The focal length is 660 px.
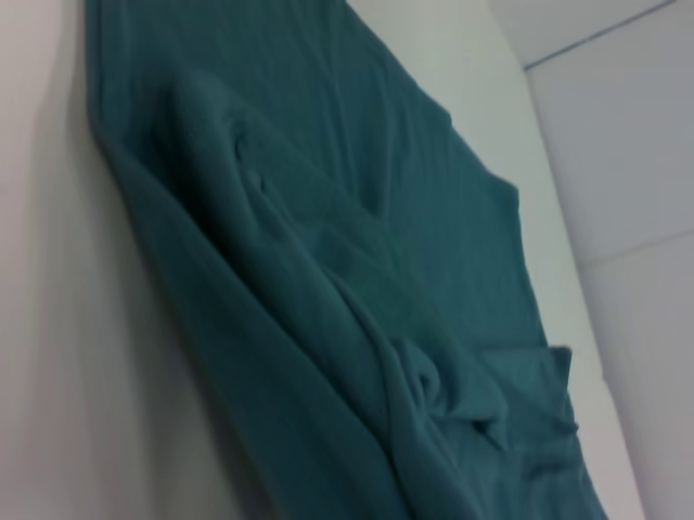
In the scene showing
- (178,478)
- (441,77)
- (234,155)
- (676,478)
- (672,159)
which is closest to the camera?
(178,478)

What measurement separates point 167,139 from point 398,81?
11.36 inches

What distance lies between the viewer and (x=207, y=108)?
0.262 m

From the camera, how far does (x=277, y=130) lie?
31.6 cm

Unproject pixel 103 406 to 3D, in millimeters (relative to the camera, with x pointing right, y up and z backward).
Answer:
(-66, -40, -186)

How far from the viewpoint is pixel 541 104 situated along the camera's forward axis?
1101mm

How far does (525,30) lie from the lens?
3.508 feet

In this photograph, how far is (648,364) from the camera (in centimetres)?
86.8

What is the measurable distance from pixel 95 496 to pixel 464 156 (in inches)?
19.09

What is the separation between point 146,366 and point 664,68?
1.022 m

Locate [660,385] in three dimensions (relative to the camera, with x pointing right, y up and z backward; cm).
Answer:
(40.9, -15.4, -85.2)

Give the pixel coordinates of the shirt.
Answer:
(325, 271)

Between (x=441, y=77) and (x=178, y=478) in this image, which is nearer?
(x=178, y=478)

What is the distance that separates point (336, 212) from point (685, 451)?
68.6cm

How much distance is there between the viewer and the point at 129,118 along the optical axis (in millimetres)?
229

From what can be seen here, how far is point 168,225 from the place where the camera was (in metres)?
0.223

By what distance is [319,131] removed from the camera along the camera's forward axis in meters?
0.356

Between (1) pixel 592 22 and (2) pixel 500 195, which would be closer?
(2) pixel 500 195
